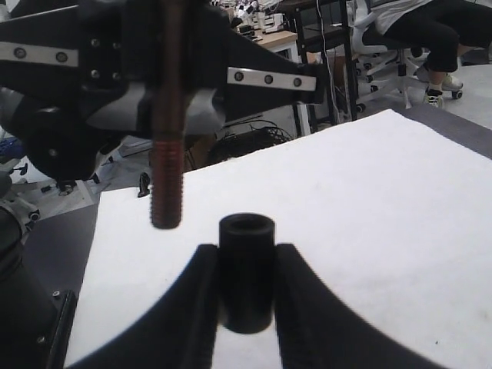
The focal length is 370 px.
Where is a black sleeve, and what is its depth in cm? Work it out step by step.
Position in the image: (247, 269)
Edges: (246, 213), (246, 334)
Apparent size = 334 - 213 = 121 px
Real size ~ 3.5 cm
Distance from the camera = focal length * real size / apparent size = 370 * 3.5 / 121 = 10.7 cm
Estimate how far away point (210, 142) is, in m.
2.213
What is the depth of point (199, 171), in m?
0.731
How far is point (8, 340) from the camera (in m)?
0.399
